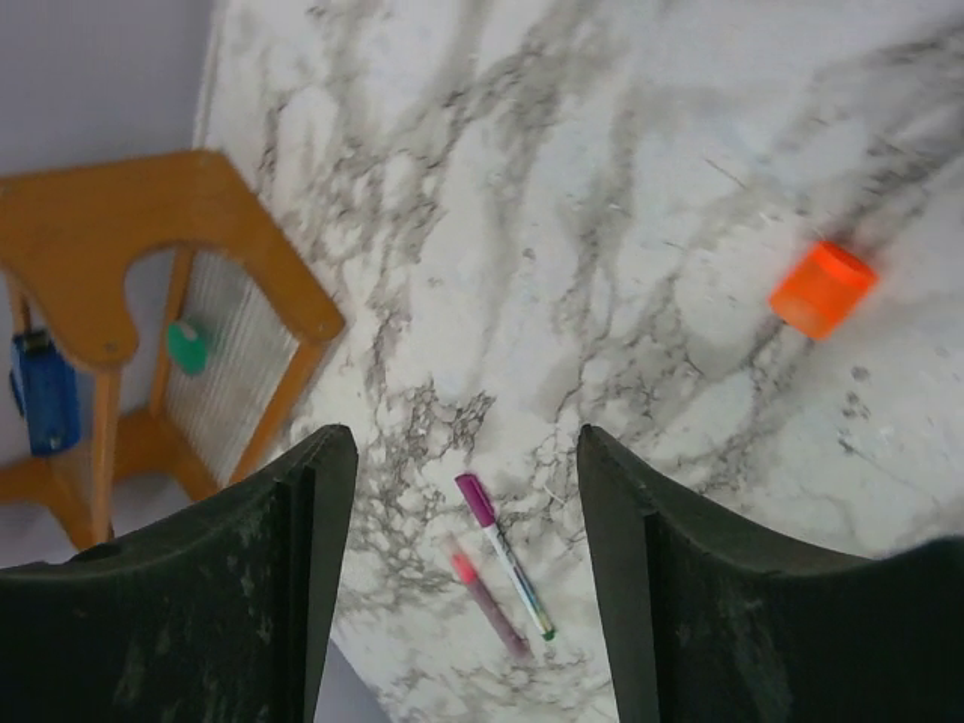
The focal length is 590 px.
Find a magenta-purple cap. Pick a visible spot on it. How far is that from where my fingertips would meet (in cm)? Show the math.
Where the fingertips would meet: at (463, 443), depth ≈ 14.9 cm
Magenta-purple cap: at (470, 485), depth ≈ 42.7 cm
Ahead = object depth − fingertip depth = 42.7 − 14.9 = 27.8 cm
Right of the fingertips ≈ -0.6 cm
Down from the fingertips ≈ 6.7 cm
Total distance = √(ahead² + right² + down²) = √(27.8² + (-0.6)² + 6.7²) = 28.6 cm
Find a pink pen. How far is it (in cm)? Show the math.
Location: (463, 565)
Opposite edges: (446, 542), (524, 656)
Apparent size = √((524 − 446)² + (656 − 542)²) = 138 px
True size ≈ 11.2 cm
Depth = focal length × true size / apparent size = 590 × 11.2 / 138 = 47.9 cm
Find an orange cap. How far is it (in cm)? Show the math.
Location: (832, 279)
Opposite edges: (795, 266), (849, 312)
Apparent size = √((849 − 795)² + (312 − 266)²) = 71 px
True size ≈ 2.6 cm
Depth = focal length × true size / apparent size = 590 × 2.6 / 71 = 21.6 cm
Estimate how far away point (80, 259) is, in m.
0.374
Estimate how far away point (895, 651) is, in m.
0.038
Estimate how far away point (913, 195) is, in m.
0.204
